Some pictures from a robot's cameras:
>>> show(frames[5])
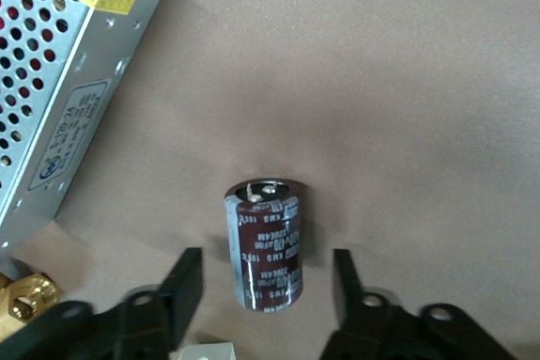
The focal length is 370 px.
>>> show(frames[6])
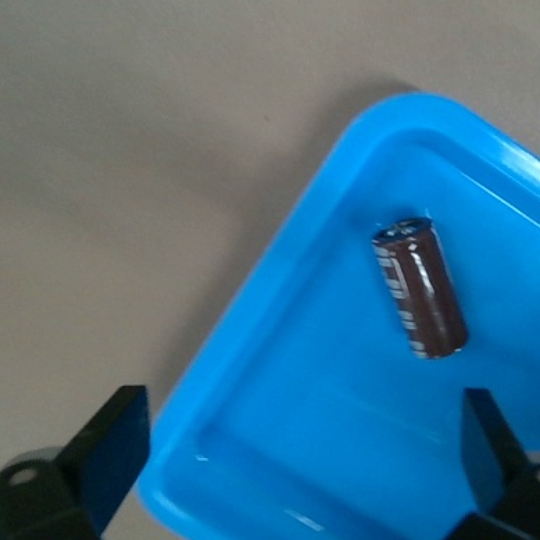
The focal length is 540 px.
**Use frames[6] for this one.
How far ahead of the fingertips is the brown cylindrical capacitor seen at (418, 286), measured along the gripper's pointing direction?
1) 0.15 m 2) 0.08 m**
2

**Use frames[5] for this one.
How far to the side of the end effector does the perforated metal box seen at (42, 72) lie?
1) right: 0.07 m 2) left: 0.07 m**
2

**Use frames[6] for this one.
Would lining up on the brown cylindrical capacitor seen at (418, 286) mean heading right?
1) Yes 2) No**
1

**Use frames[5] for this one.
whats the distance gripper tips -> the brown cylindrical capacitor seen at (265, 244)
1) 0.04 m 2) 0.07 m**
1

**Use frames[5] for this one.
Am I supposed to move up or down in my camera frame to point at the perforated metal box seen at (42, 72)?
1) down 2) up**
2

